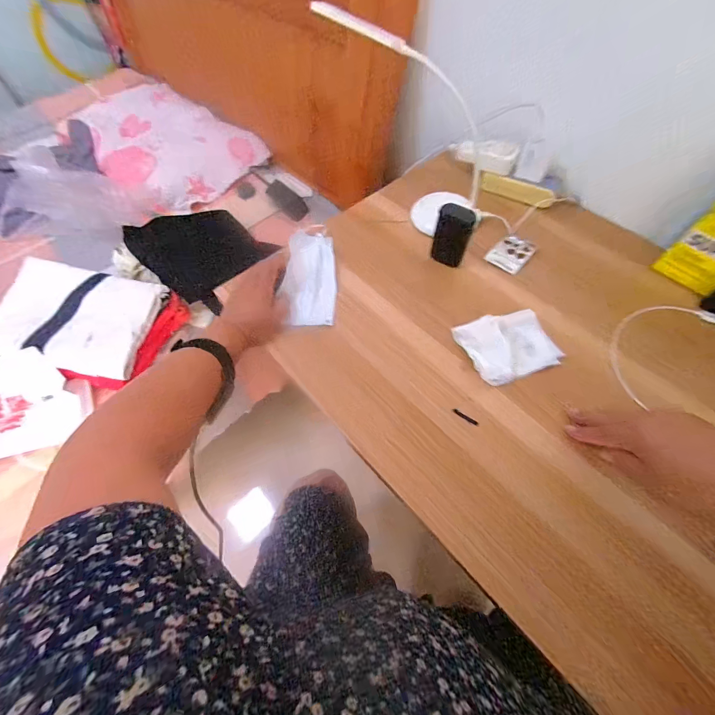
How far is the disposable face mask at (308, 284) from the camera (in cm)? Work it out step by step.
Edges: (306, 231), (306, 326)
Physical size ~ 14.7 cm
Apparent size = 326 - 231 = 95 px
Focal length ~ 320 px
Depth = focal length * physical size / apparent size = 320 * 14.7 / 95 = 49.5 cm
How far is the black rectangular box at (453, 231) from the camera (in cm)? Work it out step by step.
Edges: (461, 205), (443, 264)
Physical size ~ 9.4 cm
Apparent size = sqrt((461 - 443)**2 + (264 - 205)**2) = 62 px
Depth = focal length * physical size / apparent size = 320 * 9.4 / 62 = 48.5 cm
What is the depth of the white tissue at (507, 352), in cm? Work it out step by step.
Edges: (451, 330), (563, 356)
Physical size ~ 15.6 cm
Apparent size = sqrt((563 - 451)**2 + (356 - 330)**2) = 115 px
Depth = focal length * physical size / apparent size = 320 * 15.6 / 115 = 43.4 cm
